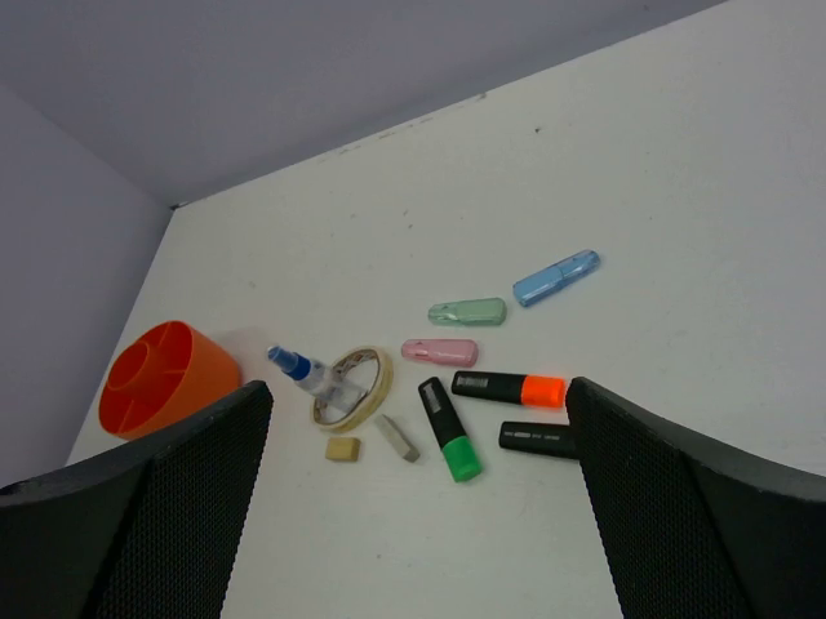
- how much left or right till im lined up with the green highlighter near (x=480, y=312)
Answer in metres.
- 0.058 metres right.
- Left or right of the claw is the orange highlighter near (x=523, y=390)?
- Right.
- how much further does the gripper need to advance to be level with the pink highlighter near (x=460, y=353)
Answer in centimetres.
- 20.5 centimetres.
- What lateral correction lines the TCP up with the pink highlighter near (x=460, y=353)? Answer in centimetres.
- 3.6 centimetres right.
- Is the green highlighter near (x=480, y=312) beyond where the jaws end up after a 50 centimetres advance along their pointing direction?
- Nope.
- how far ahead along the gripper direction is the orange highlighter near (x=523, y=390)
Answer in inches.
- 5.8 inches.
